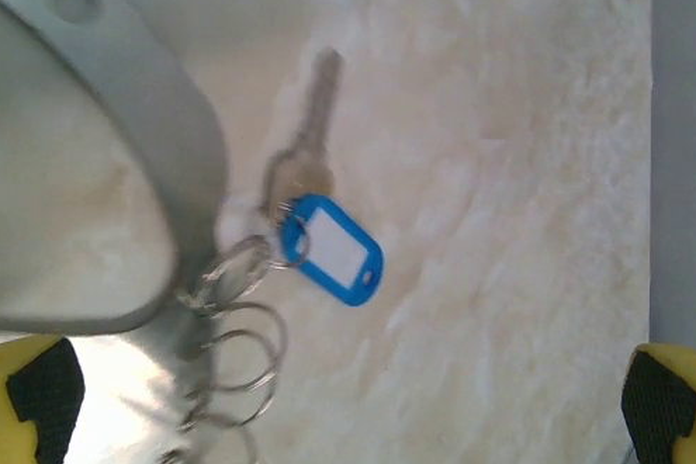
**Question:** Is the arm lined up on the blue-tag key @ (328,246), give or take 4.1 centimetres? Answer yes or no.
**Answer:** Yes

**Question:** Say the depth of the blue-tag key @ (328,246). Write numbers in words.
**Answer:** Seventeen centimetres

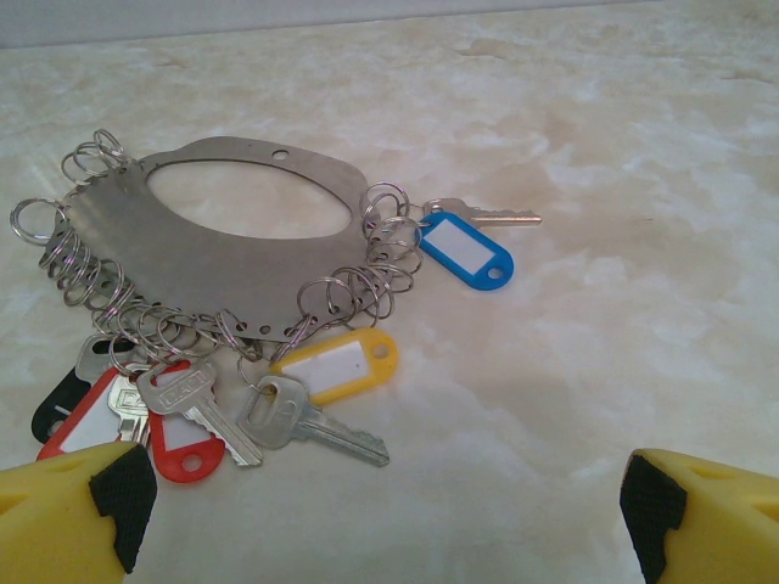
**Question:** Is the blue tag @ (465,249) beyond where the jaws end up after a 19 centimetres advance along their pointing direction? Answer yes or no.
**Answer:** No

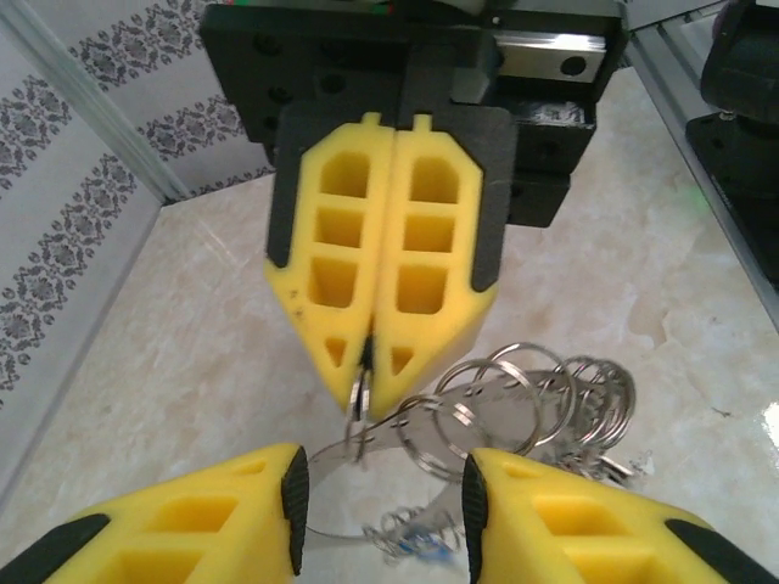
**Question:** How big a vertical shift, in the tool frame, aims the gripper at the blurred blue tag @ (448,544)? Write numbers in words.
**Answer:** Twenty-one centimetres down

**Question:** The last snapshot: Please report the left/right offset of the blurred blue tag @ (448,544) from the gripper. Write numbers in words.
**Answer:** Four centimetres to the right

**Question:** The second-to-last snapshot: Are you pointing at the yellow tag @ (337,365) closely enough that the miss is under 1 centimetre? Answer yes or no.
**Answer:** No

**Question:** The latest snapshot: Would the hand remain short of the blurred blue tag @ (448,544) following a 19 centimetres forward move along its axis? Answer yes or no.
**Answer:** No

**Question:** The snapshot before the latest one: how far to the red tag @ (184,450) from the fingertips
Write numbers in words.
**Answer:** Nine centimetres

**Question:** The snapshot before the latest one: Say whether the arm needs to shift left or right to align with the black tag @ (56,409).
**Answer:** Left

